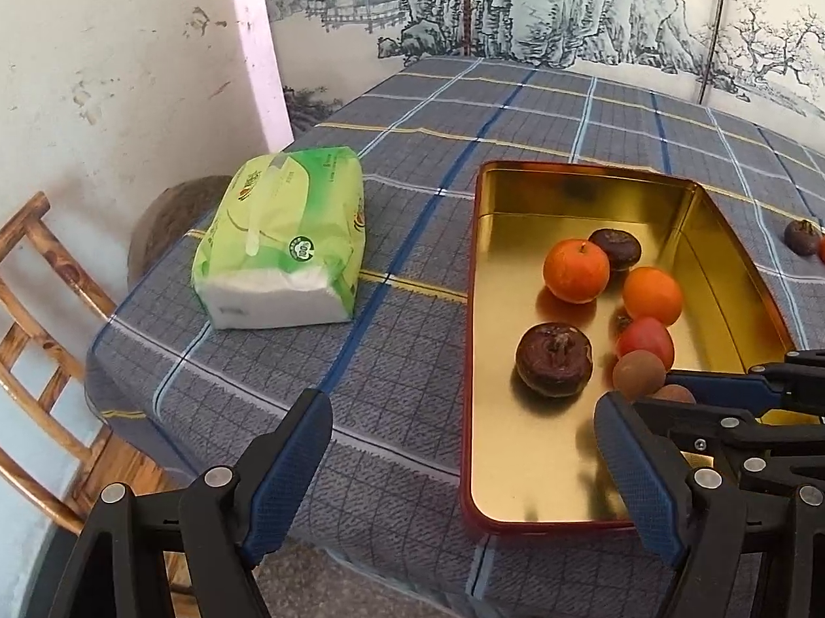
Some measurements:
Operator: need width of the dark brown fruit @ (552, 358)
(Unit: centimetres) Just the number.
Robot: 3.9
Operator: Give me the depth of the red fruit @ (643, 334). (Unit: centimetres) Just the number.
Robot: 19.6
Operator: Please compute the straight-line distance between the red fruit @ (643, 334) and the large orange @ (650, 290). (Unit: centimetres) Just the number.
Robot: 3.4
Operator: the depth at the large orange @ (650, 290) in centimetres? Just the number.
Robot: 21.6
